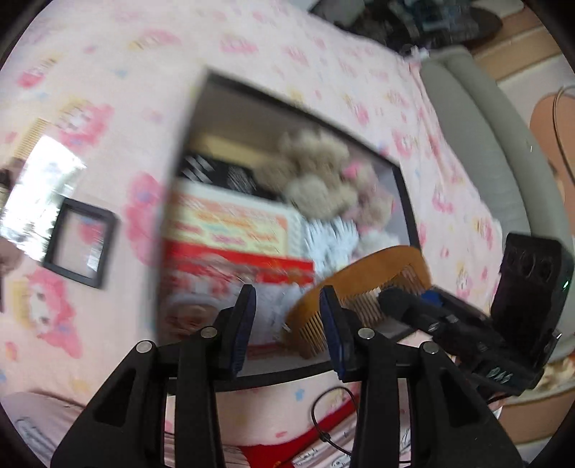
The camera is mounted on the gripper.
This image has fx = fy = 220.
Which of these is closer to the viewer: the surface at column 446, row 183 or the surface at column 242, row 180? Answer: The surface at column 242, row 180
Find a black-rimmed open box and give the pixel. Answer: column 401, row 187
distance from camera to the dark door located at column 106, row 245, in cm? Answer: Not in the image
For this image, determine the depth of the surface at column 293, row 242. Answer in cm. Answer: 21.1 cm
